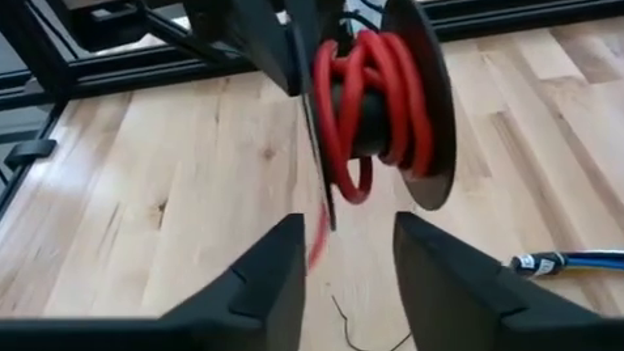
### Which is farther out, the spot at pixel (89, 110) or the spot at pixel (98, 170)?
the spot at pixel (89, 110)

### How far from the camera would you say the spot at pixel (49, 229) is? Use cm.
~41.6 cm

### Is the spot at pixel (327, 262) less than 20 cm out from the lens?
no

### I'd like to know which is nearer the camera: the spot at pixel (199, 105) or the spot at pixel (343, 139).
the spot at pixel (343, 139)

